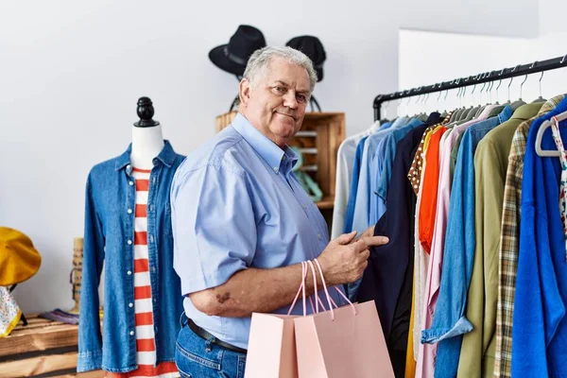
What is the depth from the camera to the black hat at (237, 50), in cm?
292.6
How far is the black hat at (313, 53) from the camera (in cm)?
310.0
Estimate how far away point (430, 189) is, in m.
1.669
